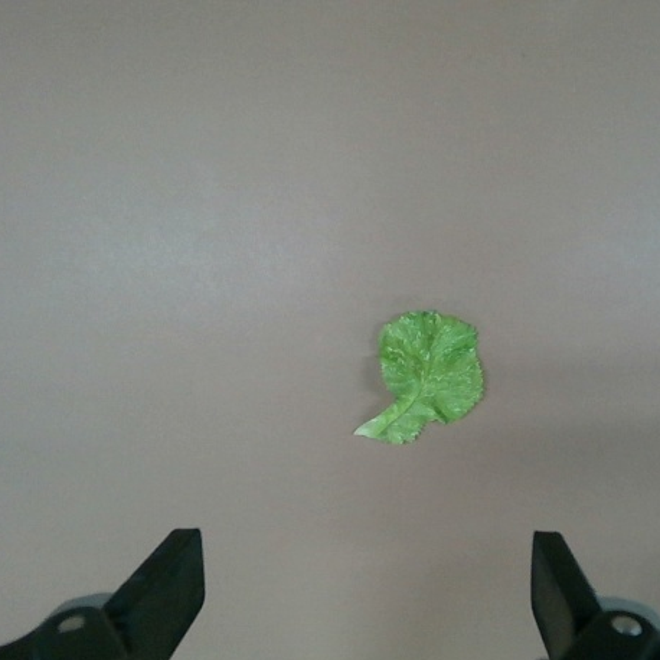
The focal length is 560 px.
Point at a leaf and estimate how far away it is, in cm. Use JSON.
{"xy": [428, 349], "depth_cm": 60.7}
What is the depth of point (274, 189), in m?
0.602
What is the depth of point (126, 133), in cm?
59.4
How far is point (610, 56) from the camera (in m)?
0.593
